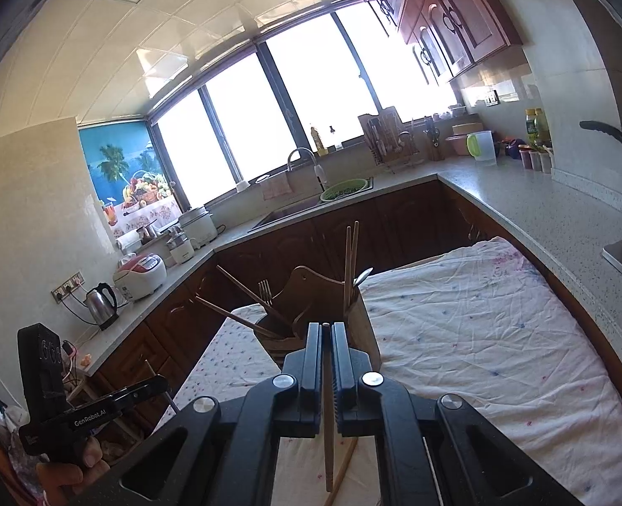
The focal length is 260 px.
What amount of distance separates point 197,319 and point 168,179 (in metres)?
1.625

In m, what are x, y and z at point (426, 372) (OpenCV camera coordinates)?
(0.162, 0.169, 0.310)

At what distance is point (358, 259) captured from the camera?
1434 millimetres

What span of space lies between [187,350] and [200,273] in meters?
0.476

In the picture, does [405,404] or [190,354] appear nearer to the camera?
[405,404]

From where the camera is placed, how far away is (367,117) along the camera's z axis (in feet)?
4.860

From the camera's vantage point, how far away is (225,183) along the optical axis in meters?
2.215

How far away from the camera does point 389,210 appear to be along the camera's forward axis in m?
1.276

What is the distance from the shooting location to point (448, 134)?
55.26 inches

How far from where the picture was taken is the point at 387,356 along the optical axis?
37.3 centimetres

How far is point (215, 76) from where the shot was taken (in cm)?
179.5

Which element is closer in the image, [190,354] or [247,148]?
[190,354]

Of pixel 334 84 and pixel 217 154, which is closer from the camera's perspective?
pixel 334 84

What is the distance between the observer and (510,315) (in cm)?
31.2

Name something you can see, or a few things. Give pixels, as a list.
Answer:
- wooden chopstick (328,437)

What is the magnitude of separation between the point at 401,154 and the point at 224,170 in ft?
4.983

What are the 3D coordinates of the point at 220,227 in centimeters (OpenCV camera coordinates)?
(-77.9, -21.9, 211.5)

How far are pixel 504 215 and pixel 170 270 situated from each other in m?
1.855
